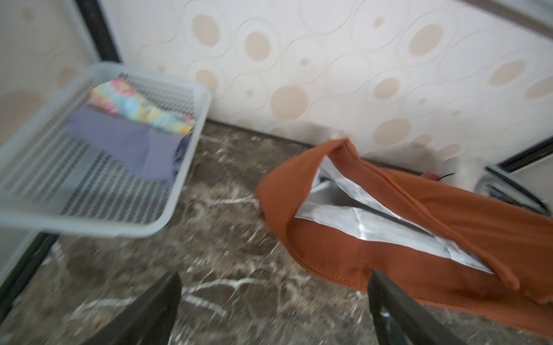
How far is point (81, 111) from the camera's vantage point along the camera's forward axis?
380mm

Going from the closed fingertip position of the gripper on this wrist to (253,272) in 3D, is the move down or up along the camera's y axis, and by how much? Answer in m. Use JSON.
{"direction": "down", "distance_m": 0.138}

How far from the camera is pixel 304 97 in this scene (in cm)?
52.3

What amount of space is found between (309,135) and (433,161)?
46.3cm

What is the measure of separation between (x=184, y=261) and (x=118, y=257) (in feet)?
0.36

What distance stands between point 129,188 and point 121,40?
0.32m

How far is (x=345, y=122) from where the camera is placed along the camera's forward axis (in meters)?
0.58

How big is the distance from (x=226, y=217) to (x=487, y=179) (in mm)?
571

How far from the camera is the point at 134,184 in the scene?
413 mm

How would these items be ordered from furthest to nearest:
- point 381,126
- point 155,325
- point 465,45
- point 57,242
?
point 381,126 > point 465,45 > point 57,242 > point 155,325

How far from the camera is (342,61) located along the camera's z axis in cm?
44.8

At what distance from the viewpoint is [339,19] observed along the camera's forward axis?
0.39 meters

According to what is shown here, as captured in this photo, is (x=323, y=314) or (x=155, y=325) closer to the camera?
(x=155, y=325)

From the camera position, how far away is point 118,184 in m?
0.41

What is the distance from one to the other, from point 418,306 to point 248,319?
35.5 centimetres

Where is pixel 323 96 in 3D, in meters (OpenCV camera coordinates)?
(0.132, -0.190, 0.521)

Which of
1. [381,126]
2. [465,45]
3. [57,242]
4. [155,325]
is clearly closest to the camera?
[155,325]

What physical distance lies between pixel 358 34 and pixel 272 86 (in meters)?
0.22

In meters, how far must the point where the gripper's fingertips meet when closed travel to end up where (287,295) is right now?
0.34

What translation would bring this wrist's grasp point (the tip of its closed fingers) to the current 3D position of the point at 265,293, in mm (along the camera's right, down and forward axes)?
(-17, 169, 277)

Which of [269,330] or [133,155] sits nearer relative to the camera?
[269,330]

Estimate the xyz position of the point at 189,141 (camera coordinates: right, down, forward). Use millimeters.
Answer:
(-169, -56, 386)

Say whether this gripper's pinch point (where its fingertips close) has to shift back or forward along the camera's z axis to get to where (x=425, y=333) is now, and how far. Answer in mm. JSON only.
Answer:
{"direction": "back", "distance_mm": 34}

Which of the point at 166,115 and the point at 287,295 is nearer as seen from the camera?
the point at 287,295

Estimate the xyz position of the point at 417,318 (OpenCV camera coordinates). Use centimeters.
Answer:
(4.8, 4.6, 6.5)

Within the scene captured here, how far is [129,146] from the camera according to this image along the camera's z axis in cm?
36.9

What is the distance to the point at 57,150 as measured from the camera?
36.3cm
